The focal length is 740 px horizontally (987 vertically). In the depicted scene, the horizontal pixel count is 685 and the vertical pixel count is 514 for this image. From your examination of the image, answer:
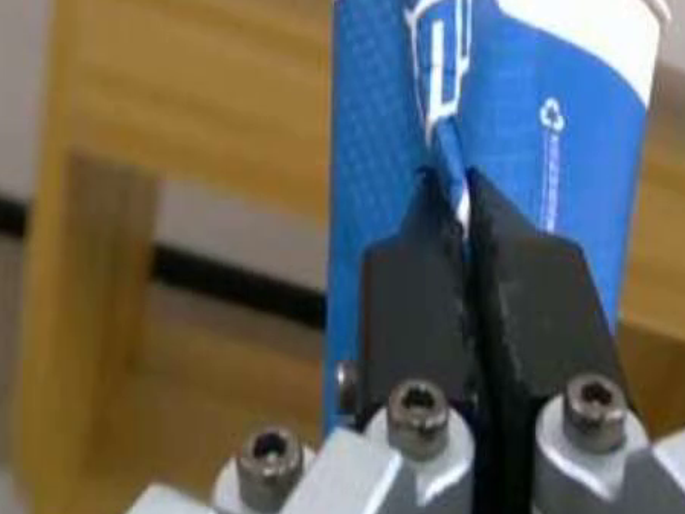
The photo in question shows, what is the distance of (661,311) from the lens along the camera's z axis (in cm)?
45.7

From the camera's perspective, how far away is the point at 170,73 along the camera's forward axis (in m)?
0.42

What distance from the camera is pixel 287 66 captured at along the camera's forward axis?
41.6 centimetres

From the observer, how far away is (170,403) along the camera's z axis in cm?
72.2

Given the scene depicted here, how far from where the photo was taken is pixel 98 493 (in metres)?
0.64

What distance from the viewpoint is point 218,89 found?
1.383 ft
